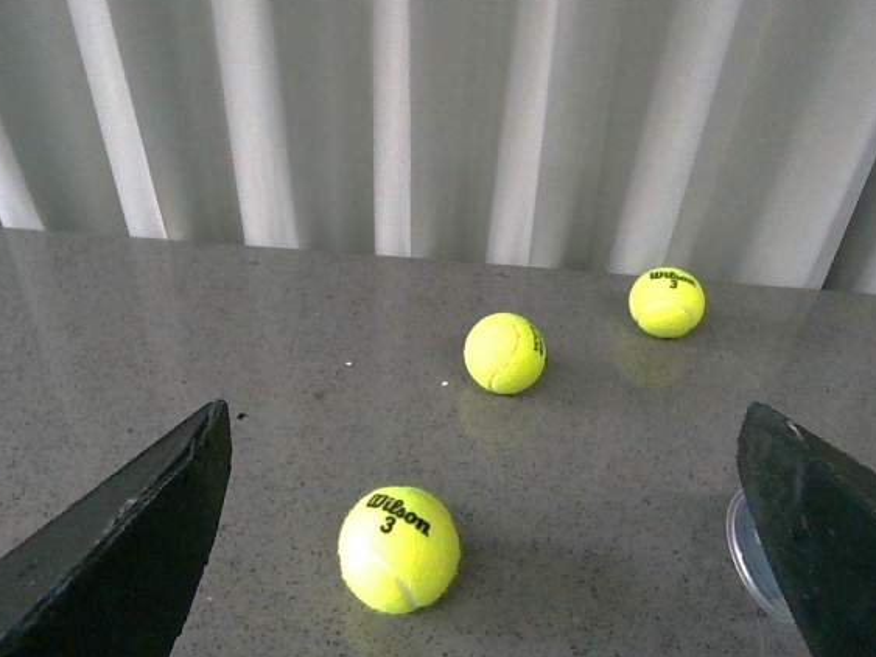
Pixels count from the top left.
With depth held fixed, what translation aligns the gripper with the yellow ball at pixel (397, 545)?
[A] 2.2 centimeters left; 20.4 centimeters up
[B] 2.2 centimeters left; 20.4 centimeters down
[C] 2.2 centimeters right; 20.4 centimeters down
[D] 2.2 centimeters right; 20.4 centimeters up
[B] 2.2 centimeters left; 20.4 centimeters down
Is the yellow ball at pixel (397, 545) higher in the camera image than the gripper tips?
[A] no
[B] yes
[A] no
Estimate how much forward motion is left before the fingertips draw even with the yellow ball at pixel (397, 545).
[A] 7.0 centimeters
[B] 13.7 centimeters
[B] 13.7 centimeters
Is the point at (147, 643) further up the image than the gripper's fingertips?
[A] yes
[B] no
[B] no
